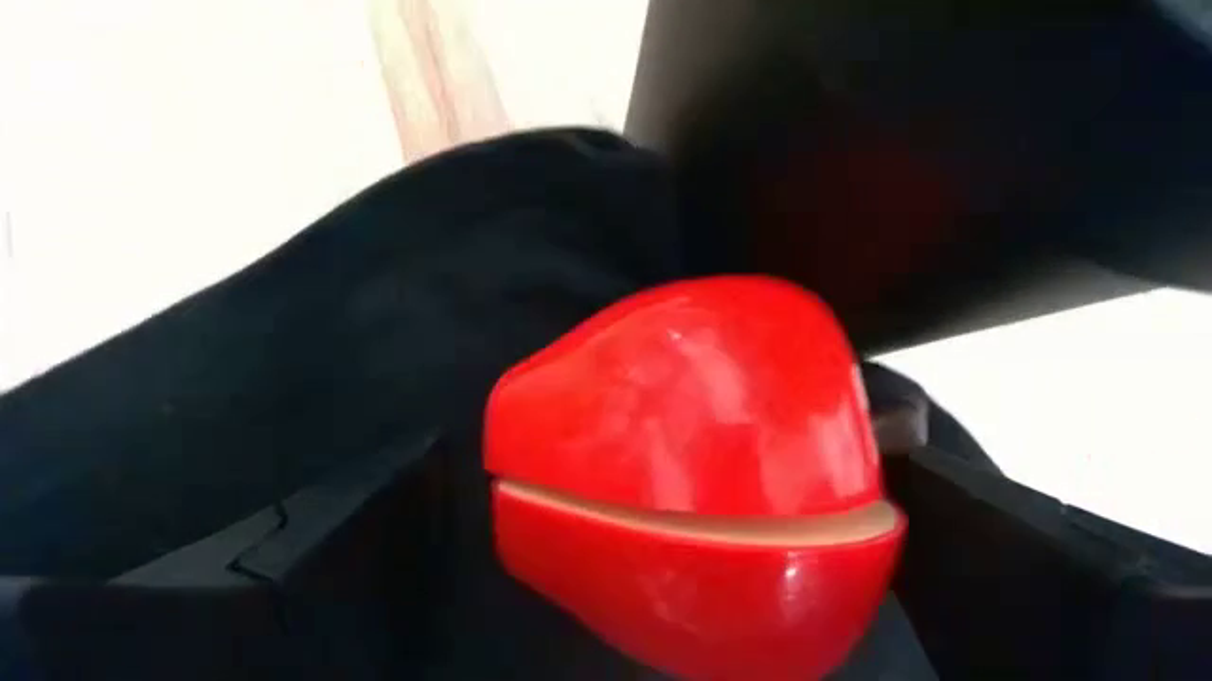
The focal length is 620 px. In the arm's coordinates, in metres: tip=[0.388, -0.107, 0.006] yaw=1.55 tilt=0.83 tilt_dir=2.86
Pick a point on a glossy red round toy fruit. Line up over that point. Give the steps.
Glossy red round toy fruit: pixel (686, 496)
Where the gripper would land: (660, 449)
Gap right in the picture ≈ -0.008 m (measured parallel to the ground, though from here the point appears right of the landing spot)
Gap up in the picture ≈ -0.014 m
Picture right, in the arm's axes = (cos(yaw), sin(yaw)) = (cos(1.55), sin(1.55)) = (0.021, 1.000)
Picture up, in the arm's axes = (-sin(yaw), cos(yaw)) = (-1.000, 0.021)
Move = gap right * picture right + gap up * picture up = -0.008 * (0.021, 1.000) + (-0.014) * (-1.000, 0.021) = (0.014, -0.008) m
New position = tip + move = (0.388, -0.107) + (0.014, -0.008) = (0.402, -0.115) m
Distance to move = sqrt(0.014^2 + (-0.008)^2) = 0.016 m
Already lined up (within 0.02 m)? 0.016 < 0.02, so yes
